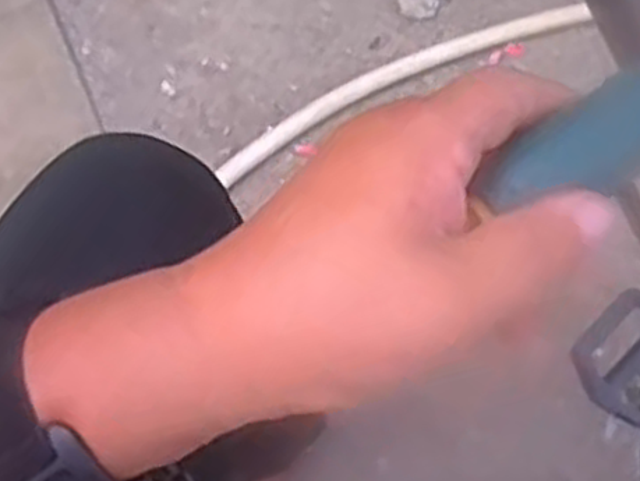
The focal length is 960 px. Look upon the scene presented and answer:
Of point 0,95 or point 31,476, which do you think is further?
point 0,95

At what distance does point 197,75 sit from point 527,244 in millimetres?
754

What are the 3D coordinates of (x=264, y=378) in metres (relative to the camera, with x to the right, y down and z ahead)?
(-0.015, 0.037, 0.269)

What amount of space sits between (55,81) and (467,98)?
0.768 m

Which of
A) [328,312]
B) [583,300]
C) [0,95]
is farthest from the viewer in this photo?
[0,95]

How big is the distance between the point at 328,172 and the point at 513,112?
0.064 metres

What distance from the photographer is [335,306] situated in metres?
0.264

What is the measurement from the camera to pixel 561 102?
303 millimetres

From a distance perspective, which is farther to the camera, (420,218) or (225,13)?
(225,13)

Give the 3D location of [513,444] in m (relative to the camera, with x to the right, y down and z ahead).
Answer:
(0.169, 0.176, 0.847)

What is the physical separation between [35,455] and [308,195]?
3.91 inches

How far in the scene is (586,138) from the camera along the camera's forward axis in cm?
29.1

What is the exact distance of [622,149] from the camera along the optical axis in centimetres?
28.8

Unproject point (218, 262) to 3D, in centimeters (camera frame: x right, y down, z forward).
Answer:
(-2.9, 0.6, 28.1)

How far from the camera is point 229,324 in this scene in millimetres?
268

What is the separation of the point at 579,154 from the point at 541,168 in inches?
0.49

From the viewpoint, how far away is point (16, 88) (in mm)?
975

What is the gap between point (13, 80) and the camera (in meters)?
0.979

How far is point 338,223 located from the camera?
0.869 feet

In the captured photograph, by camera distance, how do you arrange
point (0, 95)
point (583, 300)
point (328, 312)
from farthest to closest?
1. point (0, 95)
2. point (583, 300)
3. point (328, 312)

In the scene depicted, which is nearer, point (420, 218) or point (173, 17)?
point (420, 218)

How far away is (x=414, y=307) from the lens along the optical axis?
26.7cm

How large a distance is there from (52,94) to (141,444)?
752 millimetres
